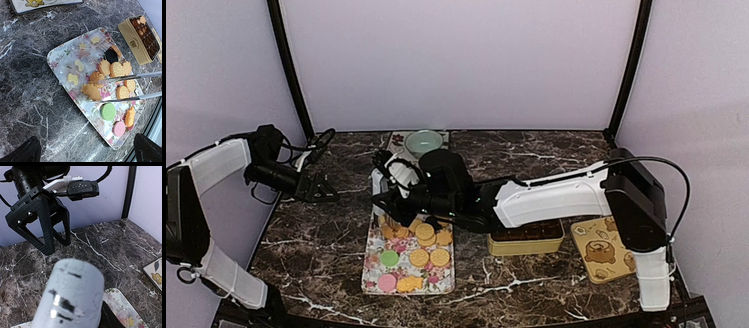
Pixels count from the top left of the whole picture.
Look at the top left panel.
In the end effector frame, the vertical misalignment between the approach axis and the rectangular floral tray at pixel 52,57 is 4 cm up.
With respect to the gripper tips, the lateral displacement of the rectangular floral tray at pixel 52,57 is 7 cm left.
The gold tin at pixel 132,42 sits 38 cm from the camera.
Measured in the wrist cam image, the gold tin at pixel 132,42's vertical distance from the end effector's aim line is 6 cm up.
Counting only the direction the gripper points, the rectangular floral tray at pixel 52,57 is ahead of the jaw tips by 16 cm.
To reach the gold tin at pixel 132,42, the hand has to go right.
